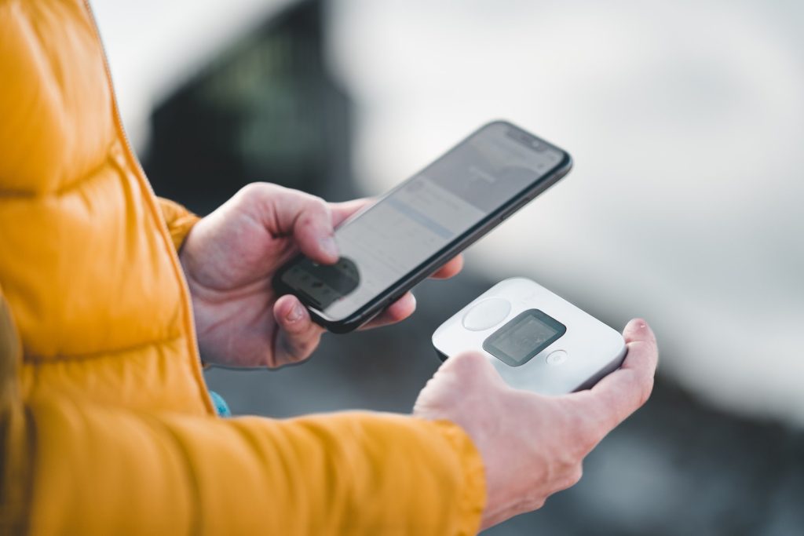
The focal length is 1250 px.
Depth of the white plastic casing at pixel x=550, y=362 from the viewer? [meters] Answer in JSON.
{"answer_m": 0.497}
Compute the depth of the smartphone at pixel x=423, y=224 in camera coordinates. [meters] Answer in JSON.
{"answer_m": 0.555}
